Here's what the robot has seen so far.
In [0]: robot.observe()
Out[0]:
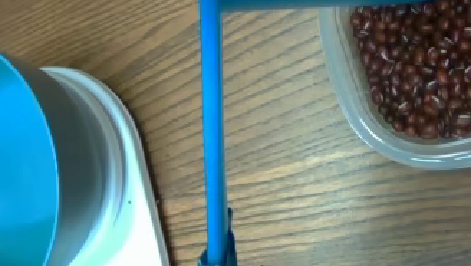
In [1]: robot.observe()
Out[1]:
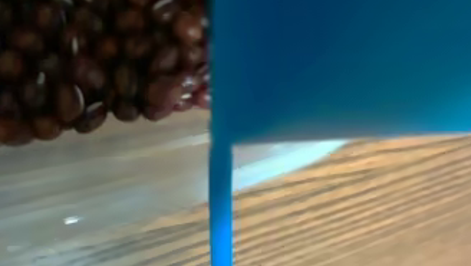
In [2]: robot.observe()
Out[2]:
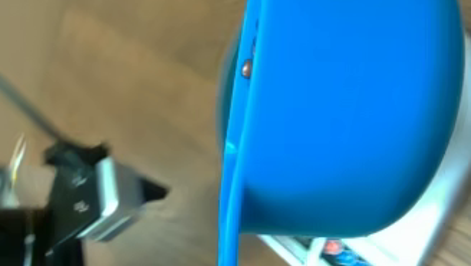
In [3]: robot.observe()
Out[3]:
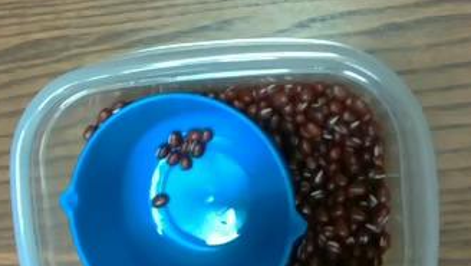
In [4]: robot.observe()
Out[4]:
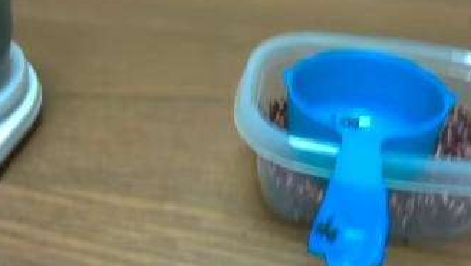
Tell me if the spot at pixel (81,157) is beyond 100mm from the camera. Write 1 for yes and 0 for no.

1

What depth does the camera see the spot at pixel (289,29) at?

465mm

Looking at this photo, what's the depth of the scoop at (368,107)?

298mm

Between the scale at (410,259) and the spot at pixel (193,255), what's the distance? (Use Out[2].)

264mm

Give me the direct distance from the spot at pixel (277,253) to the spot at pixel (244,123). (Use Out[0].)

87mm

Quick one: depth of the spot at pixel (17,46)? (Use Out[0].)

373mm

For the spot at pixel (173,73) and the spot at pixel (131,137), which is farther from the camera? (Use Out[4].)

the spot at pixel (173,73)

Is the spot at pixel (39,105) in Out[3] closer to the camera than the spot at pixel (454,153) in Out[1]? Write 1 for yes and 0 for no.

1

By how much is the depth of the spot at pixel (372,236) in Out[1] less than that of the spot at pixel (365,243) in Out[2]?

102mm

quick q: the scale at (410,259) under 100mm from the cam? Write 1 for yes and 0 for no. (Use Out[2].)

0

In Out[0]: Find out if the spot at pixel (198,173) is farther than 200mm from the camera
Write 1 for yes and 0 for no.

1

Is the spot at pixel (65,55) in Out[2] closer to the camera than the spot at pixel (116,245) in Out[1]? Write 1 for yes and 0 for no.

0

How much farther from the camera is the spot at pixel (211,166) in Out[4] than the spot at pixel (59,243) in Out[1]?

153mm

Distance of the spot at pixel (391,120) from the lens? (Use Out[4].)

287mm

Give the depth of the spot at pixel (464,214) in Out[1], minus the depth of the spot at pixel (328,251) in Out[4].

109mm

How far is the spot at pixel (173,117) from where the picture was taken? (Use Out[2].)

586mm

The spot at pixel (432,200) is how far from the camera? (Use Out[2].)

305mm

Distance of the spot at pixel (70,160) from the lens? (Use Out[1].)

149mm

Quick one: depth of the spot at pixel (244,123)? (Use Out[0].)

308mm

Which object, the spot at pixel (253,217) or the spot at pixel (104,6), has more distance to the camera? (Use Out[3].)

the spot at pixel (104,6)

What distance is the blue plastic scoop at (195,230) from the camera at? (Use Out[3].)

221mm

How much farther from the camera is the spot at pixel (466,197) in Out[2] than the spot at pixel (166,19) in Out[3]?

67mm

